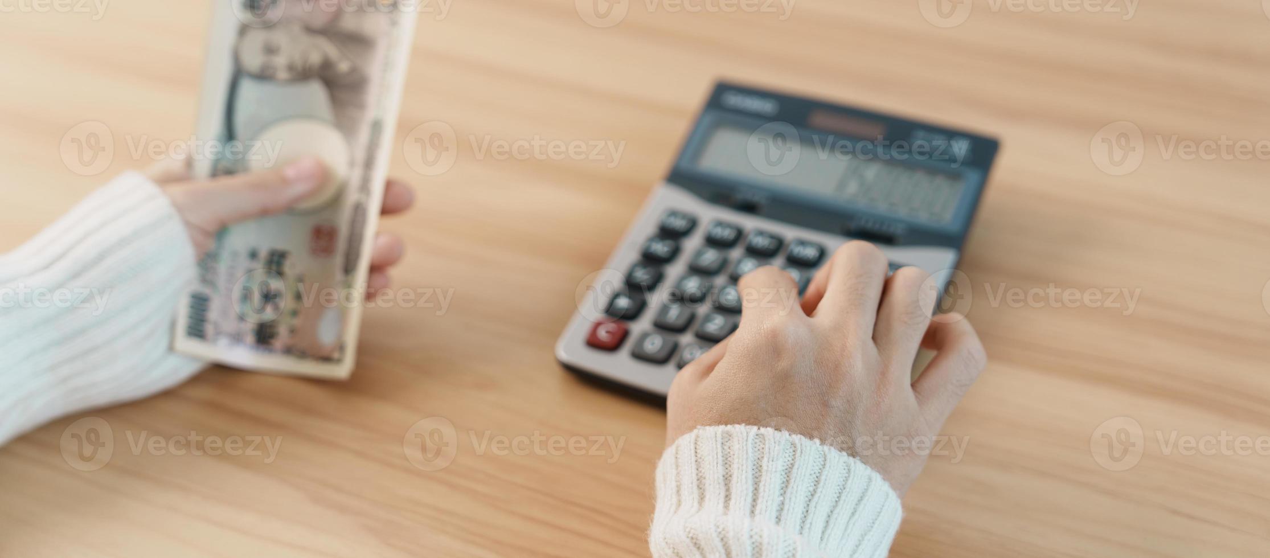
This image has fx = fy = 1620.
The calculator display screen at pixel (831, 173) has a depth from the camera of 706 mm.
The estimate for the length of the calculator display screen at pixel (831, 173) is 112 mm.
The calculator at pixel (769, 220) sits 688 mm from the camera.
The camera is separated from the calculator keypad at pixel (699, 286) by 655 mm.
The span of the calculator keypad at pixel (699, 286) along its longest direction is 128 mm.
